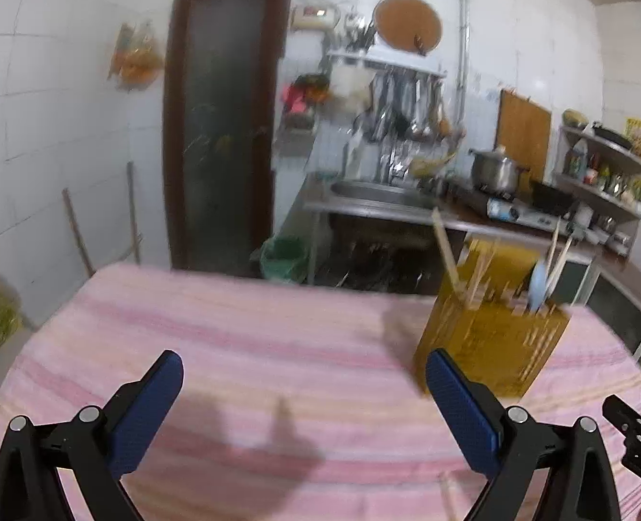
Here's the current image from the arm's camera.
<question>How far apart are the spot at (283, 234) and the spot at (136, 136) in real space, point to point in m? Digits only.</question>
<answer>1.059</answer>
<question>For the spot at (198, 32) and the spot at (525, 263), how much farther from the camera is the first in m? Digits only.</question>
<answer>0.837</answer>
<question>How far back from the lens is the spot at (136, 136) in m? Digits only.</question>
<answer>1.355</answer>
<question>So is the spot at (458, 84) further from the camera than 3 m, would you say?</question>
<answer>No</answer>
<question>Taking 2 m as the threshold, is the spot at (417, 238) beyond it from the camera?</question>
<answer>No</answer>
